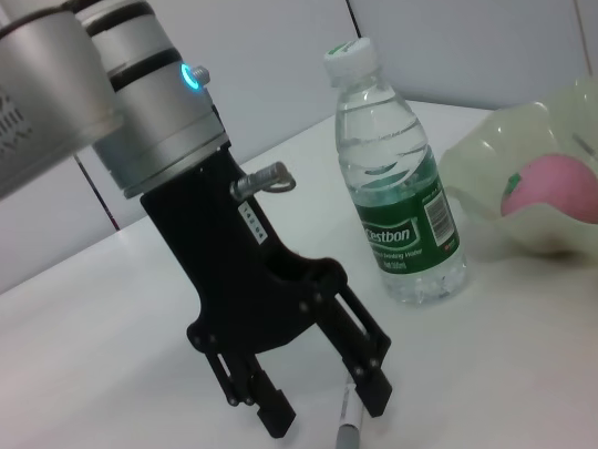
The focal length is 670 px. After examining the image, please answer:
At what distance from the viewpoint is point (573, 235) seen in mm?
404

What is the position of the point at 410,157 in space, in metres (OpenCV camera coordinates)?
(0.069, -0.041, 0.414)

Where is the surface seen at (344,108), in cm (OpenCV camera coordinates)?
(2.9, -7.3, 42.0)

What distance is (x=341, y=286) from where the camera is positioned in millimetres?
323

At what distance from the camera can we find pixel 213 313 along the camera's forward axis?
1.055 ft

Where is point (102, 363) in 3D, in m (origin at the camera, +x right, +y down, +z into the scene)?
(-0.161, 0.114, 0.559)

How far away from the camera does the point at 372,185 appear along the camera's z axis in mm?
421

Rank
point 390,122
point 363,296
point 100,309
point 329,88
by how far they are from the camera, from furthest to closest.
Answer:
point 329,88
point 100,309
point 363,296
point 390,122

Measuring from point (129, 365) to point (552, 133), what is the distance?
0.391 metres

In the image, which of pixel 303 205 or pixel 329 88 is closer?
pixel 303 205

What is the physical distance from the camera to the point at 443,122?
2.472ft

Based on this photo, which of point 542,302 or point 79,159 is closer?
point 542,302

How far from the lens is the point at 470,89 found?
76.0 cm

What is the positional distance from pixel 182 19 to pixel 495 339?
0.582 metres

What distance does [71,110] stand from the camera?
9.41 inches

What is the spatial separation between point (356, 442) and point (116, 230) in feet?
1.822

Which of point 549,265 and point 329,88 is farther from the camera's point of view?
point 329,88

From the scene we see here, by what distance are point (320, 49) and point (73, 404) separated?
57.2cm

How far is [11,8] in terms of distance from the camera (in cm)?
27.7

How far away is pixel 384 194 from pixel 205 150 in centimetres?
15.9

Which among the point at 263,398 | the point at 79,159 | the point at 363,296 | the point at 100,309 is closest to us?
the point at 263,398

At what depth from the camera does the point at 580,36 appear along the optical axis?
0.570 m

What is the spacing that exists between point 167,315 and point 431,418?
11.48 inches
